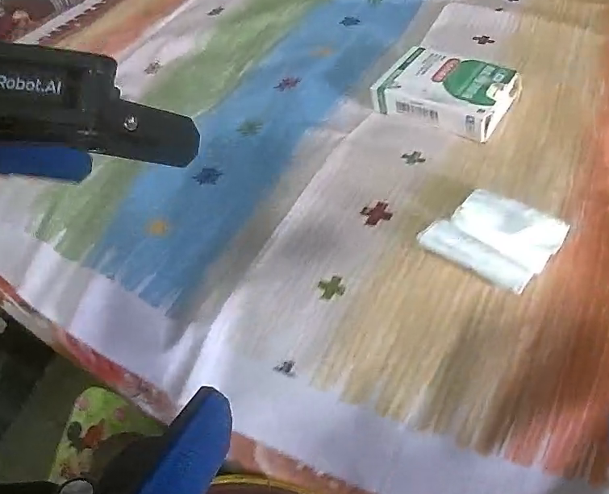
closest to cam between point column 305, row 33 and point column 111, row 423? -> Point column 305, row 33.
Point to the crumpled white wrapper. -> column 495, row 242
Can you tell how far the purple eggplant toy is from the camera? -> Not in this picture.
